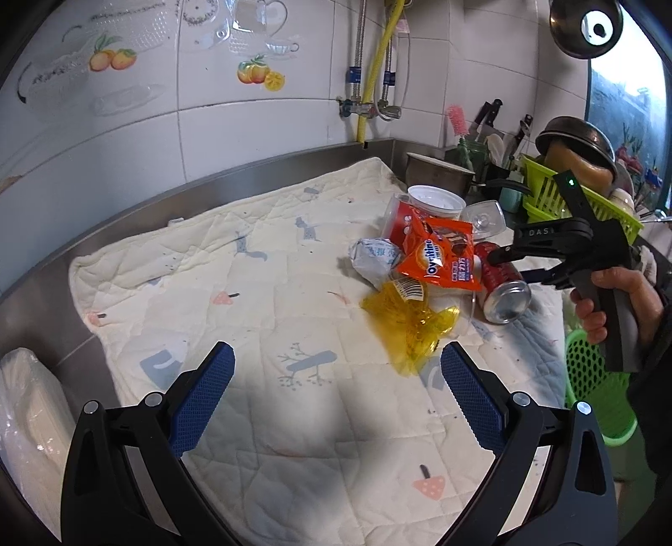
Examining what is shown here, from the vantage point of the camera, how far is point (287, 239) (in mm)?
400

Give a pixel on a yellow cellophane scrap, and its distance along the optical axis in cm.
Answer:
(407,324), 22.7 cm

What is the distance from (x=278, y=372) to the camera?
0.217 m

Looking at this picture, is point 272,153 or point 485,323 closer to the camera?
point 485,323

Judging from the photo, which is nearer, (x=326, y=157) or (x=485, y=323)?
(x=485, y=323)

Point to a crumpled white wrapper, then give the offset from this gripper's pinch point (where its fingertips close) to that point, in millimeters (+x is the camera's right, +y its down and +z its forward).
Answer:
[374, 260], offset (41, -48, 167)

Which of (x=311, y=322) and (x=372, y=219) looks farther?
(x=372, y=219)

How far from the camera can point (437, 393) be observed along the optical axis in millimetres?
205

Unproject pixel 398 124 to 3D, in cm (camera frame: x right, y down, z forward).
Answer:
(18.8, -45.7, 70.0)

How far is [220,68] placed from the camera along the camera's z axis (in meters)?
0.253

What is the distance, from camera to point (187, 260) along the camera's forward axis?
30.7 centimetres

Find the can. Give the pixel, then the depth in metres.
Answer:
[504,294], 0.245 metres

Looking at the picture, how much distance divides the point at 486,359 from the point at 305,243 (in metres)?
0.298

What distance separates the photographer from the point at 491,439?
59 mm

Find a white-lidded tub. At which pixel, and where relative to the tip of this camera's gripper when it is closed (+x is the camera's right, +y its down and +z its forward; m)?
[420, 206], offset (0.119, -0.130, 0.224)

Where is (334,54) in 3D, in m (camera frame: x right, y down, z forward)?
(-0.007, -0.453, 0.401)

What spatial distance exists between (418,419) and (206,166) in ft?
1.330

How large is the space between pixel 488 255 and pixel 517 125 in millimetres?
741

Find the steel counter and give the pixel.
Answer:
(51,269)

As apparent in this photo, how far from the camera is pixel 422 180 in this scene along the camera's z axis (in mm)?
570

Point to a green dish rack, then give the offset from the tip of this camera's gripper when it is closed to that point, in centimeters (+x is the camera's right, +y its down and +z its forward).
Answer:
(554,194), offset (54.6, -22.9, 33.3)

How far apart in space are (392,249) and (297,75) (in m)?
0.361

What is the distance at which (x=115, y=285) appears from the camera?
0.225 m
